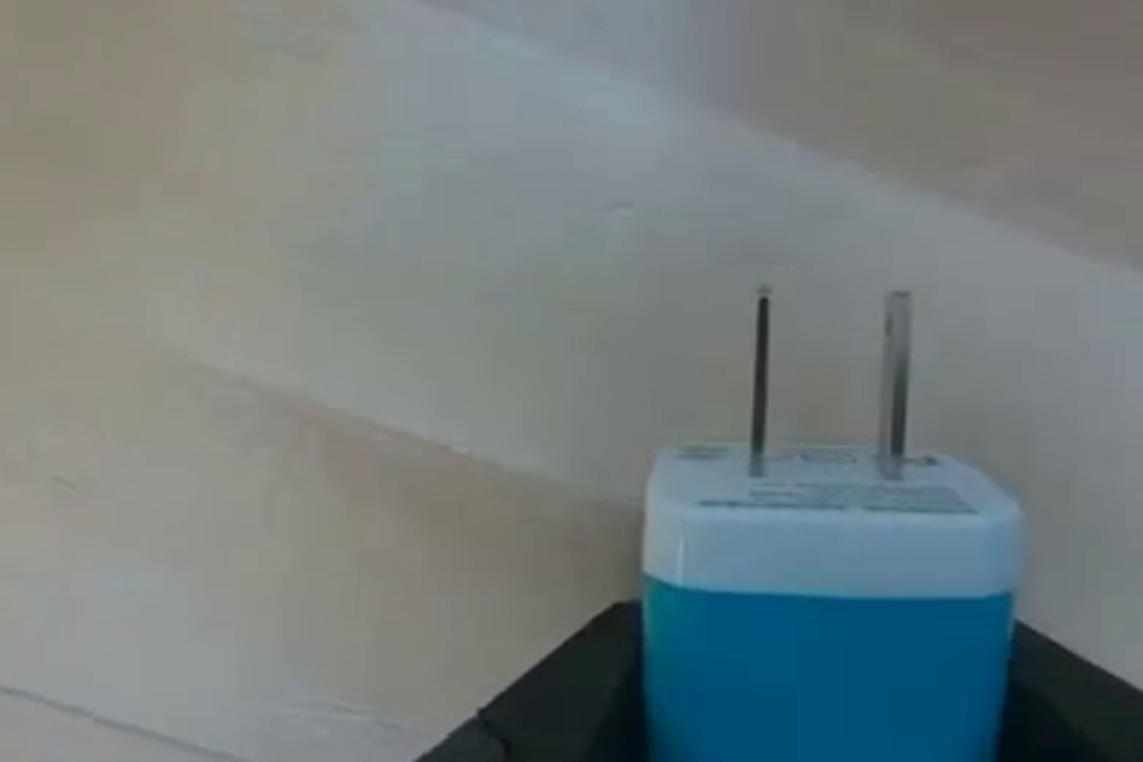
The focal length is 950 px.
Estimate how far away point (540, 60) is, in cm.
10.0
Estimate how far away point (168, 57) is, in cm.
9.8
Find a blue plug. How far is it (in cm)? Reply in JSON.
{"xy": [830, 552], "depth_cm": 7.6}
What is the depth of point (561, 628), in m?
0.11
